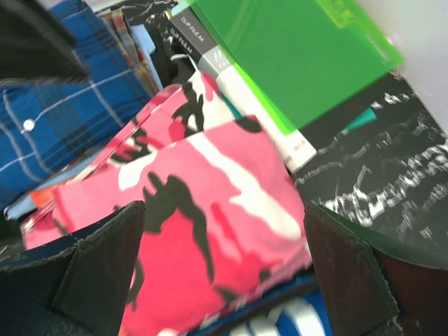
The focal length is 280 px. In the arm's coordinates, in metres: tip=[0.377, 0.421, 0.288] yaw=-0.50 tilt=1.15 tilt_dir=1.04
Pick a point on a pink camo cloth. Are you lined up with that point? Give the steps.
Pink camo cloth: at (222, 239)
Going straight down, the gripper lands at: (215, 229)
Error right in the picture ≈ 0.008 m
Error up in the picture ≈ -0.013 m
Picture right, in the arm's axes = (cos(yaw), sin(yaw)) = (cos(-0.50), sin(-0.50)) = (0.878, -0.479)
Picture up, in the arm's axes = (-sin(yaw), cos(yaw)) = (0.479, 0.878)
Move = error right × picture right + error up × picture up = 0.008 × (0.878, -0.479) + (-0.013) × (0.479, 0.878) = (0.001, -0.015) m
New position = tip + move = (0.377, 0.421) + (0.001, -0.015) = (0.378, 0.406) m
Distance to move = √(0.001² + (-0.015)²) = 0.015 m
Lined up (within 0.02 m)? 0.015 < 0.02, so yes
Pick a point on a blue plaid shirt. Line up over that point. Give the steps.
Blue plaid shirt: at (52, 122)
Going straight down, the gripper lands at: (215, 229)
Error right in the picture ≈ -0.204 m
Error up in the picture ≈ 0.130 m
Picture right, in the arm's axes = (cos(yaw), sin(yaw)) = (cos(-0.50), sin(-0.50)) = (0.878, -0.479)
Picture up, in the arm's axes = (-sin(yaw), cos(yaw)) = (0.479, 0.878)
Move = error right × picture right + error up × picture up = -0.204 × (0.878, -0.479) + 0.130 × (0.479, 0.878) = (-0.117, 0.212) m
New position = tip + move = (0.377, 0.421) + (-0.117, 0.212) = (0.260, 0.633) m
Distance to move = √((-0.117)² + 0.212²) = 0.242 m
Lined up already (within 0.02 m)? 0.242 ≥ 0.02, so no
